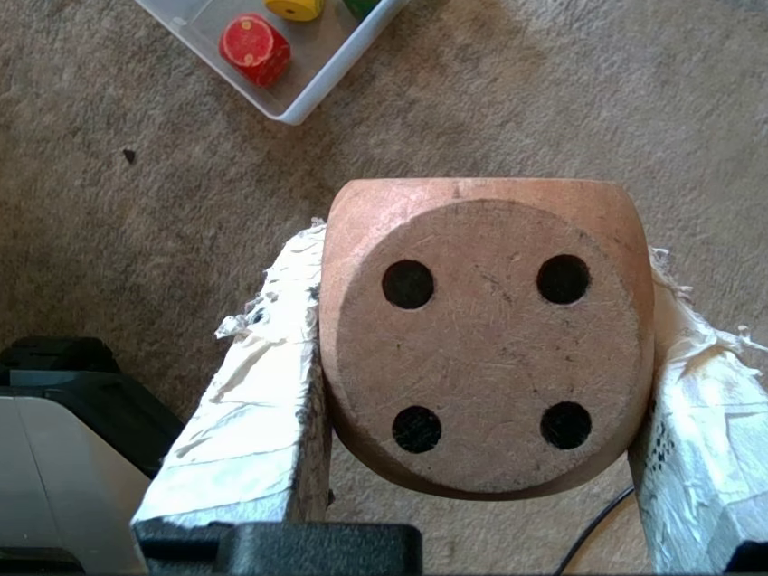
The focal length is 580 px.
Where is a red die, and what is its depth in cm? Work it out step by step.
Position in the image: (252, 44)
Edge pixels: (238, 69), (273, 27)
Span in pixels = √((273 − 238)² + (69 − 27)²) = 55 px
Actual span ≈ 4.8 cm
Depth = focal length × actual span / span in pixels = 580 × 4.8 / 55 = 50.6 cm
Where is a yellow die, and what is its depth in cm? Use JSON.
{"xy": [297, 8], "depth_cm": 52.9}
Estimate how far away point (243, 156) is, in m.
0.570
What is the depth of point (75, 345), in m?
0.501
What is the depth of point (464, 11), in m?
0.568
